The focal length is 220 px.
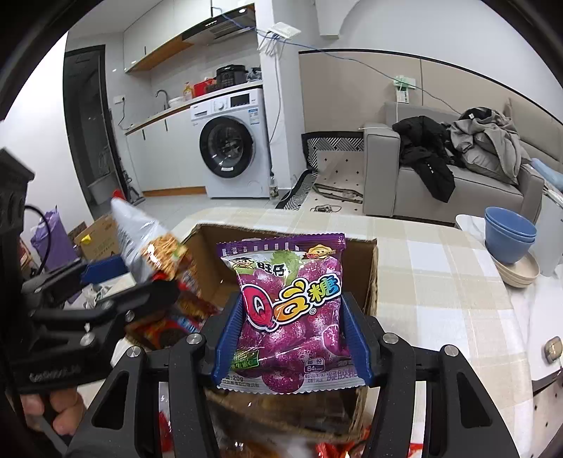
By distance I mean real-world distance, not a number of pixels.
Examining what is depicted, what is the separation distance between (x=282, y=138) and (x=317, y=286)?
5.271ft

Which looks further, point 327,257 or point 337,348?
point 327,257

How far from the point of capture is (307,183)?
1938 mm

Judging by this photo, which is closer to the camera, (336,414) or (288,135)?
(336,414)

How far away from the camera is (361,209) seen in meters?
1.47

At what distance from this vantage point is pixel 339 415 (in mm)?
141

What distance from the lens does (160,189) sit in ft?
7.78

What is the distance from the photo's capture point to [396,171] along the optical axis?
42.86 inches

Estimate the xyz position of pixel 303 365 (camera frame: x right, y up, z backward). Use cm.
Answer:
(0.7, -5.7, -9.0)

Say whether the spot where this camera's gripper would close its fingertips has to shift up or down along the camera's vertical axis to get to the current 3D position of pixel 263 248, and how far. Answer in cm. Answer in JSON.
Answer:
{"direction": "up", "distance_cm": 3.4}

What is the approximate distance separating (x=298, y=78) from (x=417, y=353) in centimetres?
223.2

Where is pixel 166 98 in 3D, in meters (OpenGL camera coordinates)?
(-1.687, 2.017, -2.128)

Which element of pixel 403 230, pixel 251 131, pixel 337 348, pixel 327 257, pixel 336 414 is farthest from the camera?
pixel 251 131

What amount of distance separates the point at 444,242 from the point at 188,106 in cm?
217.3

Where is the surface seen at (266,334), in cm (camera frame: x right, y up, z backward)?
(-1.0, -4.4, -9.7)

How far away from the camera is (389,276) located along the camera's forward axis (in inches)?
11.29

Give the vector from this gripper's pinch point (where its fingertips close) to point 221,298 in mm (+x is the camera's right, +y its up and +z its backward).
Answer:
(-88, -35, -137)

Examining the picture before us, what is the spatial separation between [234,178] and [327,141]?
98.3cm

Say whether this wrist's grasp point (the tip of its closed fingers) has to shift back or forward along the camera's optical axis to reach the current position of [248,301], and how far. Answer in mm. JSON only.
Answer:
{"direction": "back", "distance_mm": 24}

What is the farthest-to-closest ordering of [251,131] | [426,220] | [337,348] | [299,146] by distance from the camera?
1. [299,146]
2. [251,131]
3. [426,220]
4. [337,348]

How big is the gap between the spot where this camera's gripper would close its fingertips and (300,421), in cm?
12.0

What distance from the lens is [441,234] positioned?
35.4 centimetres

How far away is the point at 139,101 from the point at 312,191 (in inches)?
110.22

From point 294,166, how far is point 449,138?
133.1cm

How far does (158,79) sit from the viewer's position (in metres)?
1.97

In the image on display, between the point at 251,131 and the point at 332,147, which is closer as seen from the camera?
the point at 251,131

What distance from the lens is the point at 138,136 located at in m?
1.98
